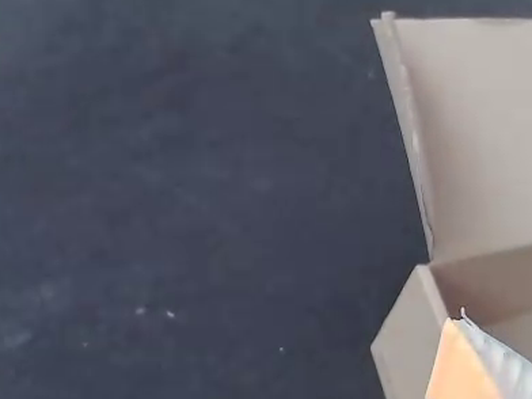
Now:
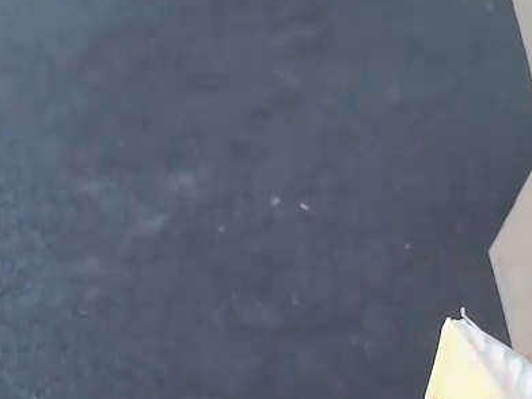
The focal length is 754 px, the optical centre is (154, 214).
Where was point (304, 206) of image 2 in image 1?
[171, 314]
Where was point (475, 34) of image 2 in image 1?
[353, 109]
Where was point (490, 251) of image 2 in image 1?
[372, 347]
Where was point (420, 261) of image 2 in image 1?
[294, 363]
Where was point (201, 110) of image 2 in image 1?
[61, 216]
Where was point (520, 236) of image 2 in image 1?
[401, 335]
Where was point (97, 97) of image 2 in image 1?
out of view
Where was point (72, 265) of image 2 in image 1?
out of view
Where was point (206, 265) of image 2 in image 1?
[72, 382]
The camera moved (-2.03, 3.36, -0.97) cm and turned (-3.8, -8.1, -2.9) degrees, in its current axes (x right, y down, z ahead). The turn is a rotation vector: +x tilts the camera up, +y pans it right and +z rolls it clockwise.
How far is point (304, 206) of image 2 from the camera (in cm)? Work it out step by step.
Match in image 1: (171, 314)
Lens distortion: small
With the camera's turn undone = (171, 314) rotated by (3.8, 8.1, 2.9) degrees = (274, 268)
Shift in y = 268 - 206 = 62 px
Pixels from centre = 268 - 214 = 54 px
Depth = (focal length * move down - pixels from centre * move ahead) / shift = (754 * 3.36 - 54 * (-0.97)) / 62 = (2533.44 - (-52.38)) / 62 = 2585.82 / 62 = 41.7 cm
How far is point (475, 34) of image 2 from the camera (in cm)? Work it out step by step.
Match in image 1: (353, 109)
Lens distortion: too large to triangulate
Estimated depth: about 48.6 cm
